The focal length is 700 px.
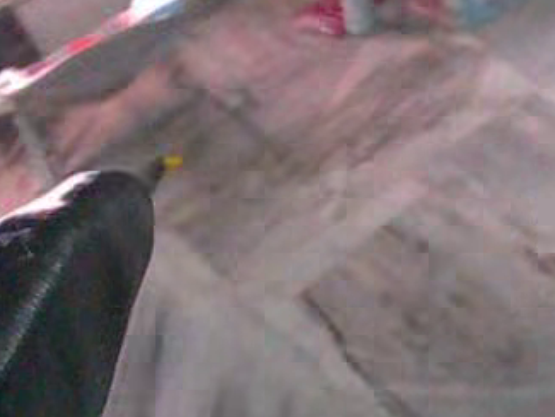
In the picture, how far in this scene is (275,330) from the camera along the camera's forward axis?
1.086 metres

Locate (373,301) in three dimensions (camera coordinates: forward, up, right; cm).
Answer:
(106.2, -14.0, 14.8)

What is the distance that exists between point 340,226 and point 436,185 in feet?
0.595

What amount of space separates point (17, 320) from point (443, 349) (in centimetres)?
94.7

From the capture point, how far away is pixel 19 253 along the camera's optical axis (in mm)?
75

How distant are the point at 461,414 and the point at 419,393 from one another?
0.208ft

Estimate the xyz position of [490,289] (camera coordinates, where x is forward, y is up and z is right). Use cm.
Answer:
(100.2, -11.7, 31.2)

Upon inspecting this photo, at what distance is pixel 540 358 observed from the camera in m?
0.901

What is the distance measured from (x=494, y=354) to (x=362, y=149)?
530 mm

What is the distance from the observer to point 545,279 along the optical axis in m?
0.982

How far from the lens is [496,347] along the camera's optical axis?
93.3 centimetres

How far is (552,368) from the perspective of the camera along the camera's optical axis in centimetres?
88.7

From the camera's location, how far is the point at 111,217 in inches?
3.46

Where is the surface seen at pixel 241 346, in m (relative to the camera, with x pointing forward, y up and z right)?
(1.087, -0.209, -0.052)

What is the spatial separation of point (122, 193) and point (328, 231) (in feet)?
3.661

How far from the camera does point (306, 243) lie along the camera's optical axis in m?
1.202

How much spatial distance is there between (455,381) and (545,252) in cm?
25.2

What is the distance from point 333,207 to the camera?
1246 millimetres
